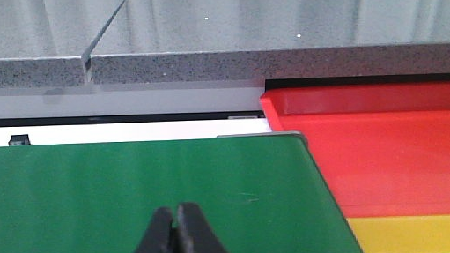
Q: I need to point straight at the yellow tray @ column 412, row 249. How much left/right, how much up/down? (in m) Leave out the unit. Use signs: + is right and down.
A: +0.182, +0.141
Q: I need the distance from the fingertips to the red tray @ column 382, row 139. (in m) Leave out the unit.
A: 0.450
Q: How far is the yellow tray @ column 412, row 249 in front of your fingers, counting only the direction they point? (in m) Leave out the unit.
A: 0.185
